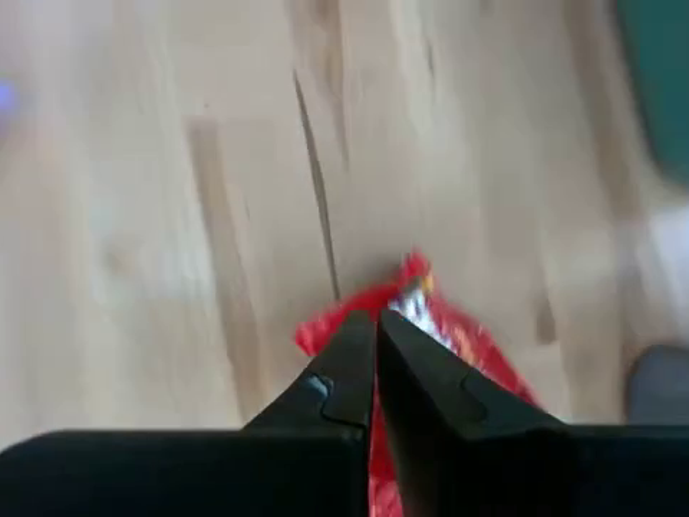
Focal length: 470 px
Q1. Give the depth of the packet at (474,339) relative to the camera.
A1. 18.2 cm.

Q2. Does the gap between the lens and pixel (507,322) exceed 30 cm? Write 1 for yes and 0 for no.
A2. 0

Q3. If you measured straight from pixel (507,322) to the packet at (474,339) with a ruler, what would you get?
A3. I get 1.8 cm.

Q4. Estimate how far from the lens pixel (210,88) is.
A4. 17.5 cm, roughly.

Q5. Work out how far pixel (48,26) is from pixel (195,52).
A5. My estimate is 5.3 cm.

